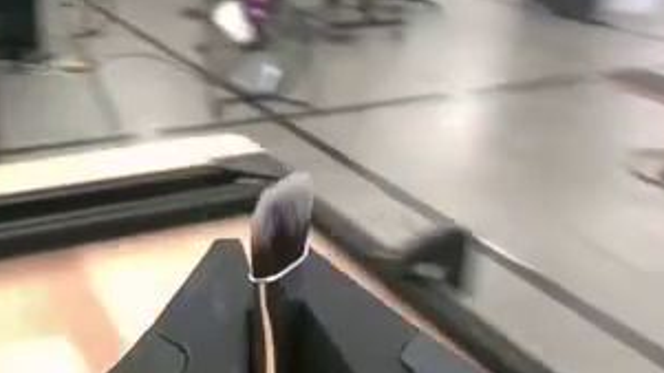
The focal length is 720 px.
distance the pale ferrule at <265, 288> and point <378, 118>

335.1 cm

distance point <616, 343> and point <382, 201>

87.5 cm

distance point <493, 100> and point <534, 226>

133.7 cm

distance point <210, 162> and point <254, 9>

309.3 cm

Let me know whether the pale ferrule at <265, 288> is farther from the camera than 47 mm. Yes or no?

Yes

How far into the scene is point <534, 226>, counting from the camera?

260.7 cm

